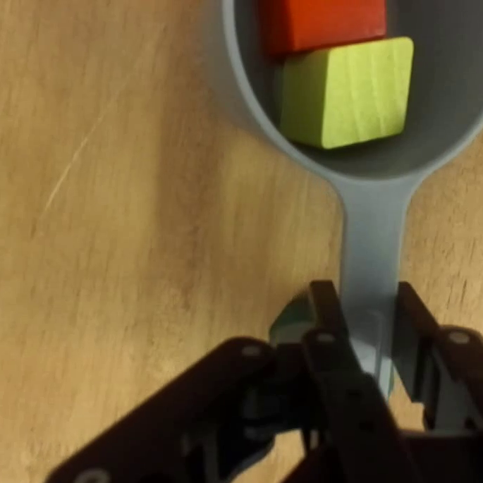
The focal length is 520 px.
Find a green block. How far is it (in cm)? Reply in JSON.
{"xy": [347, 82], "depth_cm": 15.6}
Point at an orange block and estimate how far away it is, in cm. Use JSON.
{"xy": [307, 25], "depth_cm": 15.6}
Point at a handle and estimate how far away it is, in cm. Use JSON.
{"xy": [375, 202], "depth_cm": 14.8}
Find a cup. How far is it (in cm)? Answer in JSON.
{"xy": [463, 32], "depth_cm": 16.2}
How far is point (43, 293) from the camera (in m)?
0.190
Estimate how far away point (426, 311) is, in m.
0.145
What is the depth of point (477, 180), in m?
0.216
